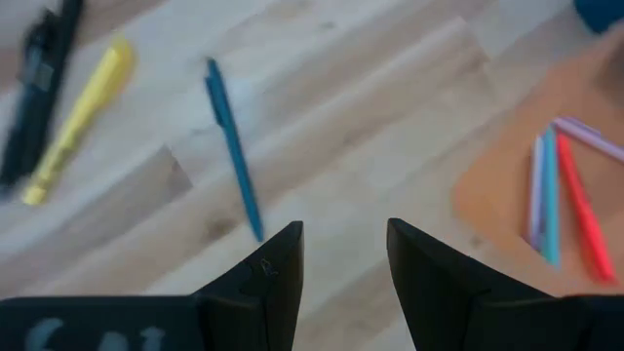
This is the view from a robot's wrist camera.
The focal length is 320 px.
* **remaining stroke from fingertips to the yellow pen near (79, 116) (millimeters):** 130
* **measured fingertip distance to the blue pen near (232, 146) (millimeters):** 158
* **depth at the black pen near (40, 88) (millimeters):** 223
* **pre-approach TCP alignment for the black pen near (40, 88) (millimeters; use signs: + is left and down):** [207, -40]
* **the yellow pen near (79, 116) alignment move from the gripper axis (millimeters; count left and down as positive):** [181, -20]
